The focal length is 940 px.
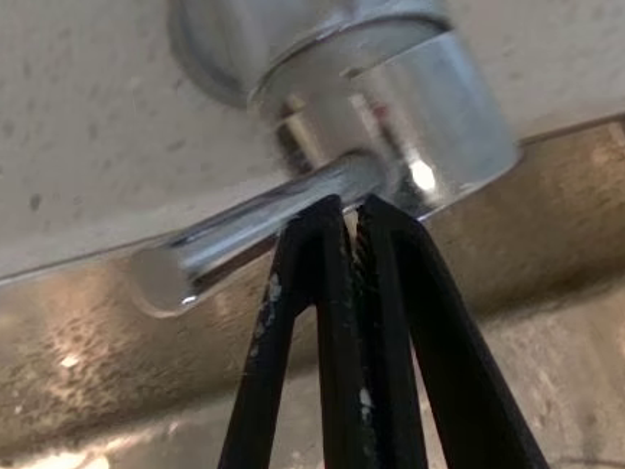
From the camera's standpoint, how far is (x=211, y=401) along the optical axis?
46.5 centimetres

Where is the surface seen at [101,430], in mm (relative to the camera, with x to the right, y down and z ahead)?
(-103, 96, 452)

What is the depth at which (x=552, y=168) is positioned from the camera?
13.32 inches

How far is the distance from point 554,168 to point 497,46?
53 mm

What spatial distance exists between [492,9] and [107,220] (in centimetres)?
14.5

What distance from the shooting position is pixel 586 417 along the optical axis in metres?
0.491

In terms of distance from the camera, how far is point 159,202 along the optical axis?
0.904 feet

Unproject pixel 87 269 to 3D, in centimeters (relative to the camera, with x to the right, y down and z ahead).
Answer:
(-6.7, 1.0, 27.6)

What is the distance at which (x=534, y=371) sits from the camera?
0.494 m

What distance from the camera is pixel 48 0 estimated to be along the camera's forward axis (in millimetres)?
290

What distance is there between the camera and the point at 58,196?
272 millimetres

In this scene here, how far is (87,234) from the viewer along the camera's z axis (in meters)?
0.269

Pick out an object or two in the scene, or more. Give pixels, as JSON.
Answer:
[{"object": "thin chrome lever", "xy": [250, 243]}]
